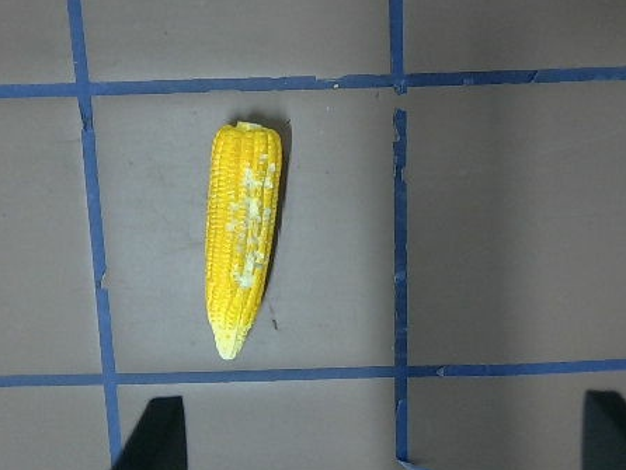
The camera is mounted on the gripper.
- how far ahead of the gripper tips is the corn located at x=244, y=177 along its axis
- ~0.31 m
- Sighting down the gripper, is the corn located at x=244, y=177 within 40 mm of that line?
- no
